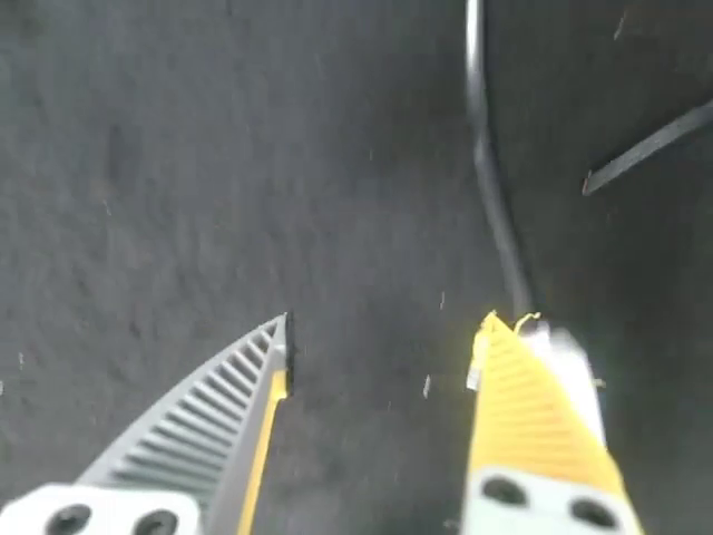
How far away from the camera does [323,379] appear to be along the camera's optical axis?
0.619 feet

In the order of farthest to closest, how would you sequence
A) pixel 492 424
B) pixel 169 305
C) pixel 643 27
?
pixel 169 305, pixel 643 27, pixel 492 424

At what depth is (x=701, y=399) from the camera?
0.193 metres

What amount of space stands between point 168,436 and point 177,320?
98mm

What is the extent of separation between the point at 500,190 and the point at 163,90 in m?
0.111

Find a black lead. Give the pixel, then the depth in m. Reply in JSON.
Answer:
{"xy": [490, 190], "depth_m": 0.166}

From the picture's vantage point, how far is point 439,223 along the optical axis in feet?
0.557

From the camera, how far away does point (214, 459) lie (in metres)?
0.083

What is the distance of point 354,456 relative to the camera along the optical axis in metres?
0.200

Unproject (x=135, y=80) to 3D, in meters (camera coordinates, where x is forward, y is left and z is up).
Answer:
(0.154, 0.063, 0.054)

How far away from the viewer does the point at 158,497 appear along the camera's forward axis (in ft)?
0.235

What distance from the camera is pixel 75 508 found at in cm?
7.0

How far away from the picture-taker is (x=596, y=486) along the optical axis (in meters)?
0.076

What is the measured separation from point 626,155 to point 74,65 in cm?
17.3

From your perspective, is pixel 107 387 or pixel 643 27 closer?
pixel 643 27

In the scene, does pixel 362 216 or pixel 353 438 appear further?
pixel 353 438

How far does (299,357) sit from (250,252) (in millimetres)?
43

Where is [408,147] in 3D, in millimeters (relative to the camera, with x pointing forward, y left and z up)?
(161, -21, 36)
